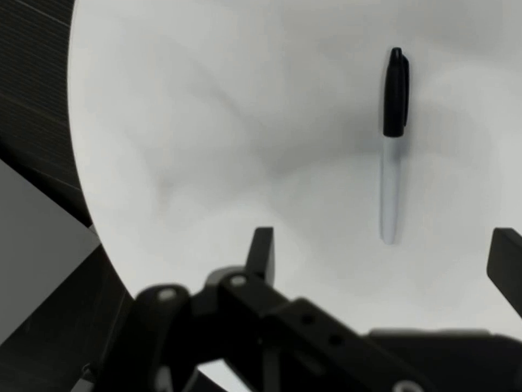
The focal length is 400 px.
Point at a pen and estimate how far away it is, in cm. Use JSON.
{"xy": [397, 68], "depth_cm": 25.2}
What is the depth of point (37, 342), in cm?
152.3
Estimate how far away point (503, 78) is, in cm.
25.3
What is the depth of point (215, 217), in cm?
32.6
